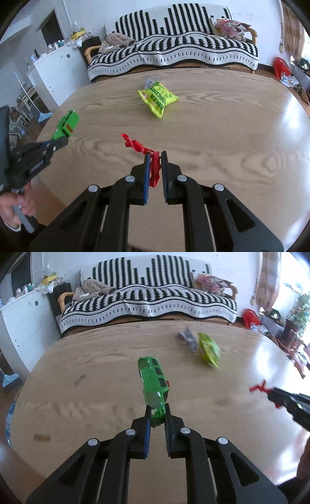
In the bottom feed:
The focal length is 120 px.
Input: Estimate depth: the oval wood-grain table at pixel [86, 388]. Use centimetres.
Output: approx. 24.0 cm
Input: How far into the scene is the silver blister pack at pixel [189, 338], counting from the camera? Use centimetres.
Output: approx. 32.6 cm
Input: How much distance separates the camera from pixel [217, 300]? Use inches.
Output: approx. 31.8 in
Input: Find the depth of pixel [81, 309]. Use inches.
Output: approx. 29.0 in
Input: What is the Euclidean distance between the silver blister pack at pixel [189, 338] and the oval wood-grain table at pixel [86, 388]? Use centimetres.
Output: approx. 29.7 cm
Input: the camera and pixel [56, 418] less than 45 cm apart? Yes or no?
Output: yes
